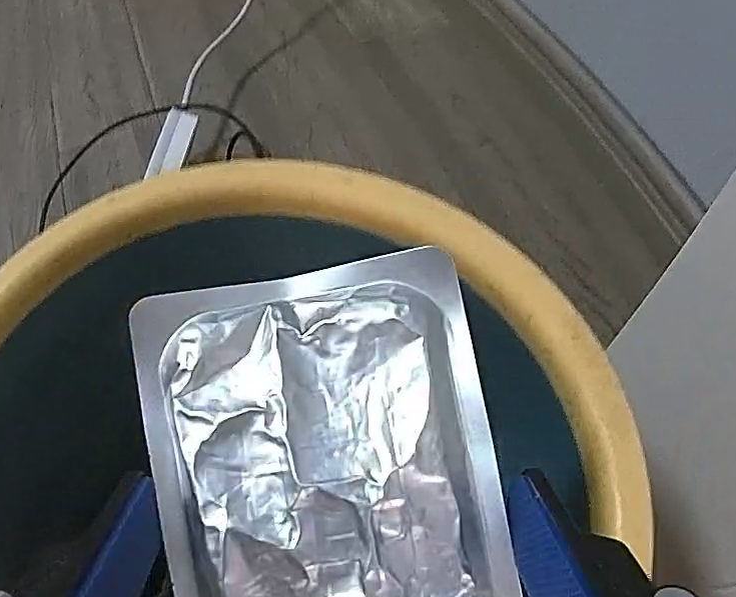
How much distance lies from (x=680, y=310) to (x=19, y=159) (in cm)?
65.4

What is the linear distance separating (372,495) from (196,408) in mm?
37

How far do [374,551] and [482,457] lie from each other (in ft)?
0.09

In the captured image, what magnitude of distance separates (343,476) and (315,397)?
0.051 ft

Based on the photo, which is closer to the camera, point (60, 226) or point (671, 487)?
point (60, 226)

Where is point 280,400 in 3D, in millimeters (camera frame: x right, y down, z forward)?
(-16, 19, 113)

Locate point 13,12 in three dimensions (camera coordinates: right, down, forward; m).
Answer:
(-0.536, -0.452, 0.759)

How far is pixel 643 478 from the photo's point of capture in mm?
173

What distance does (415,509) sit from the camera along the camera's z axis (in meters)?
0.11

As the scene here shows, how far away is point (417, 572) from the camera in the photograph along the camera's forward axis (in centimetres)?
10.6

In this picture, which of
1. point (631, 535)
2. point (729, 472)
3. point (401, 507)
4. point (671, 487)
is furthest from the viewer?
point (671, 487)

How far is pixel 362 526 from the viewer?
0.11 m

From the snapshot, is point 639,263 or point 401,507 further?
point 639,263

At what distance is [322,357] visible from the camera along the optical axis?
0.12 m

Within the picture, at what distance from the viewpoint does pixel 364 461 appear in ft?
0.36

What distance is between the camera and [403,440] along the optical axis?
0.11m

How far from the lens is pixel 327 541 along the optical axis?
10.8 cm
